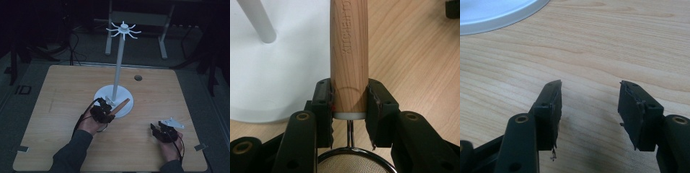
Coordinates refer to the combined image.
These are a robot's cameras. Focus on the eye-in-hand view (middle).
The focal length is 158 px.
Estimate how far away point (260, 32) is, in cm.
17.7
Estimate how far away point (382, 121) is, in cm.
7.8
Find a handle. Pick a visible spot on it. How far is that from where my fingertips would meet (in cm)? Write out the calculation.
Where the fingertips would meet: at (346, 97), depth ≈ 11.4 cm
Handle: at (349, 54), depth ≈ 9.4 cm
Ahead = object depth − fingertip depth = 9.4 − 11.4 = -2.0 cm
Right of the fingertips ≈ 0.0 cm
Down from the fingertips ≈ -2.7 cm
Straight-line distance = √(ahead² + right² + down²) = √((-2.0)² + 0.0² + (-2.7)²) = 3.4 cm
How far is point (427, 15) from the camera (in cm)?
22.1
